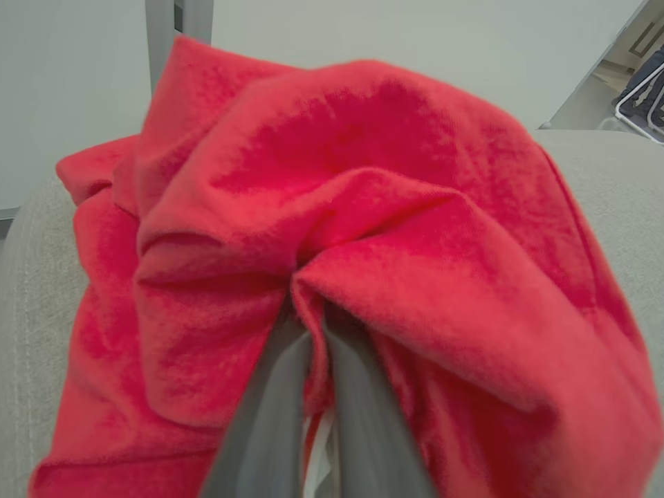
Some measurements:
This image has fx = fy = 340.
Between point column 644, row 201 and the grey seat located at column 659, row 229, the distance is 0.048 m.
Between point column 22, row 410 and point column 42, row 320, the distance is 0.042 m.
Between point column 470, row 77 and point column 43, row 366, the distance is 0.806 m.
